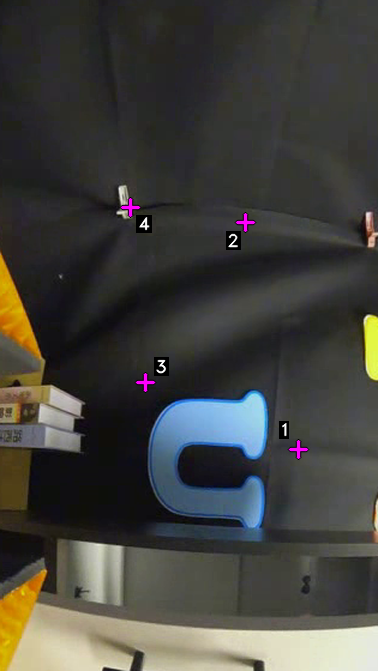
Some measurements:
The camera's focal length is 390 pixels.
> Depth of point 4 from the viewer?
approximately 40.6 in
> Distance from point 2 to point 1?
approximately 24.4 in
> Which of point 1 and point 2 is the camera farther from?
point 2
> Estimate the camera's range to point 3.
approximately 38.5 in
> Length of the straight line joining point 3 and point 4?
approximately 19.2 in
